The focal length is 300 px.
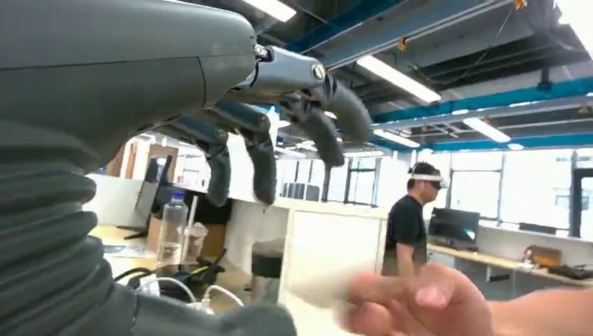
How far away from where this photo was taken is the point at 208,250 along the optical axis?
1.042 metres

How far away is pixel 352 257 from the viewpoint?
489mm

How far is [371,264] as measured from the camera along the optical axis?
50.7 centimetres
